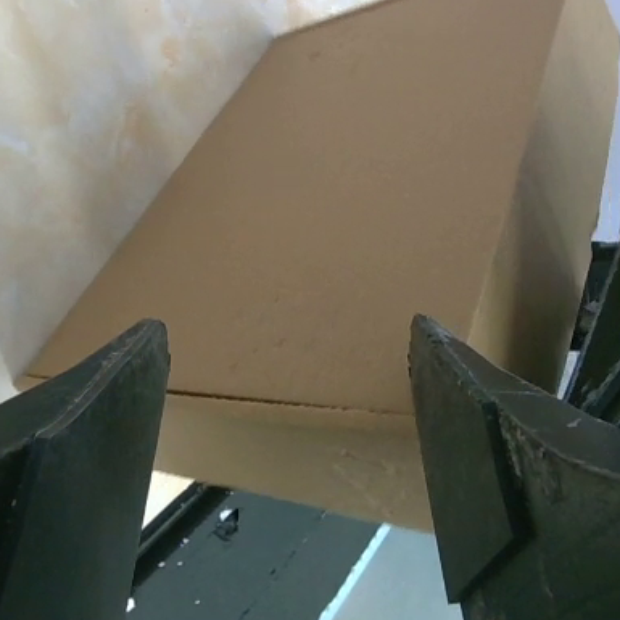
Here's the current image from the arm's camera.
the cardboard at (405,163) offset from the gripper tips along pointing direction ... 8.5 cm
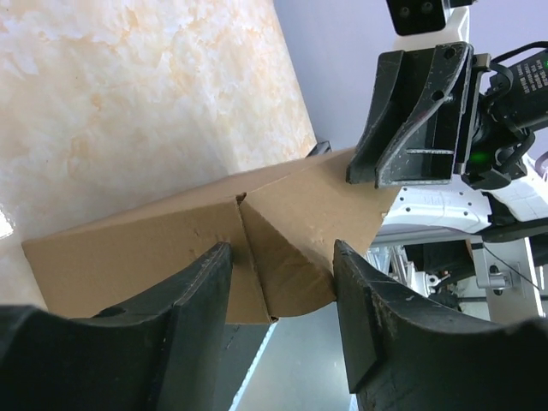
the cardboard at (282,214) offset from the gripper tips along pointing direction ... 1.2 cm
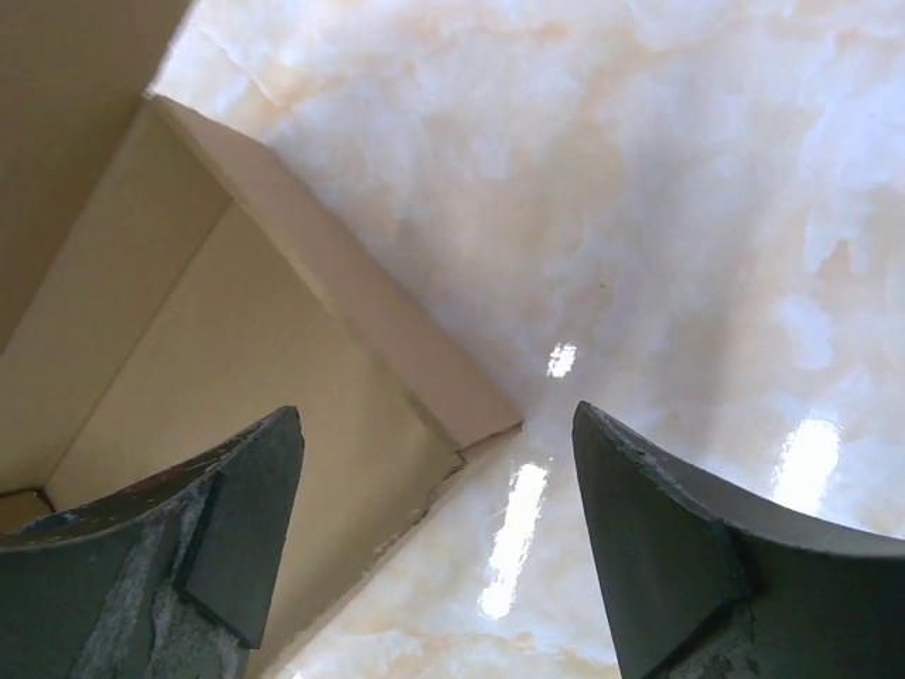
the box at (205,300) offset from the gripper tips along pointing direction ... 11.5 cm
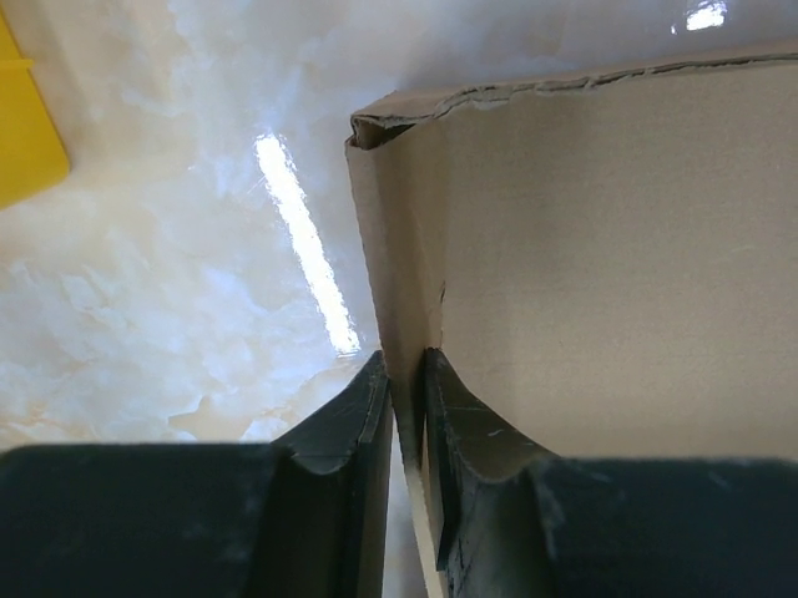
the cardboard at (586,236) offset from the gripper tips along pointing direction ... 3.6 cm
